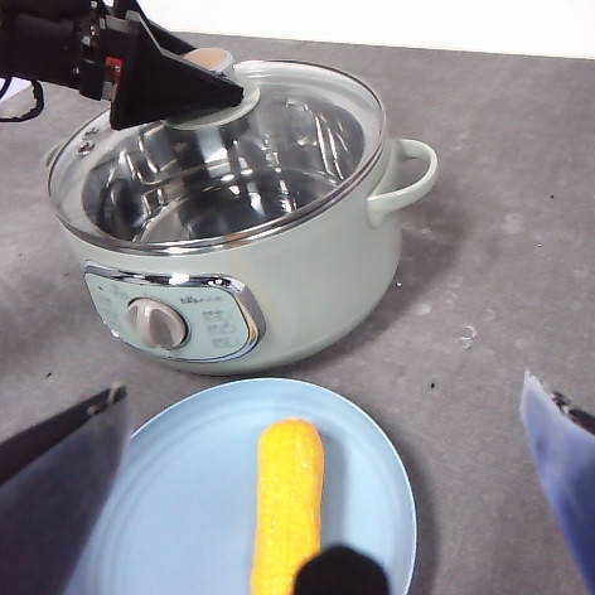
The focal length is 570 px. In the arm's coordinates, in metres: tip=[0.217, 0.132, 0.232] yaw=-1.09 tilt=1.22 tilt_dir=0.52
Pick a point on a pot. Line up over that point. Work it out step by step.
Pot: at (294, 264)
Spot straight below the gripper: below the image
Offset right in the image ≈ -0.032 m
Offset up in the image ≈ 0.185 m
Image right, in the arm's axes = (cos(yaw), sin(yaw)) = (cos(-1.09), sin(-1.09)) = (0.462, -0.887)
Image up, in the arm's axes = (-sin(yaw), cos(yaw)) = (0.887, 0.462)
Move = offset right * image right + offset up * image up = -0.032 * (0.462, -0.887) + 0.185 * (0.887, 0.462) = (0.149, 0.114) m
New position = tip + move = (0.217, 0.132) + (0.149, 0.114) = (0.366, 0.246) m
Length of the move = sqrt(0.149^2 + 0.114^2) = 0.188 m
Lined up already (within 0.02 m)? 0.188 >= 0.02, so no
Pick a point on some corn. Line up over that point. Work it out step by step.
Corn: at (291, 453)
Spot straight below the gripper: below the image
Offset right in the image ≈ -0.040 m
Offset up in the image ≈ 0.104 m
Image right, in the arm's axes = (cos(yaw), sin(yaw)) = (cos(-1.09), sin(-1.09)) = (0.462, -0.887)
Image up, in the arm's axes = (-sin(yaw), cos(yaw)) = (0.887, 0.462)
Move = offset right * image right + offset up * image up = -0.040 * (0.462, -0.887) + 0.104 * (0.887, 0.462) = (0.074, 0.084) m
New position = tip + move = (0.217, 0.132) + (0.074, 0.084) = (0.291, 0.216) m
Length of the move = sqrt(0.074^2 + 0.084^2) = 0.112 m
Lined up already (within 0.02 m)? 0.112 >= 0.02, so no
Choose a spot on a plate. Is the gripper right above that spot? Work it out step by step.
Plate: at (174, 531)
Spot straight below the gripper: below the image
Offset right in the image ≈ -0.114 m
Offset up in the image ≈ 0.078 m
Image right, in the arm's axes = (cos(yaw), sin(yaw)) = (cos(-1.09), sin(-1.09)) = (0.462, -0.887)
Image up, in the arm's axes = (-sin(yaw), cos(yaw)) = (0.887, 0.462)
Move = offset right * image right + offset up * image up = -0.114 * (0.462, -0.887) + 0.078 * (0.887, 0.462) = (0.017, 0.137) m
New position = tip + move = (0.217, 0.132) + (0.017, 0.137) = (0.234, 0.269) m
Length of the move = sqrt(0.017^2 + 0.137^2) = 0.138 m
Lined up (within 0.02 m)? 0.138 >= 0.02, so no
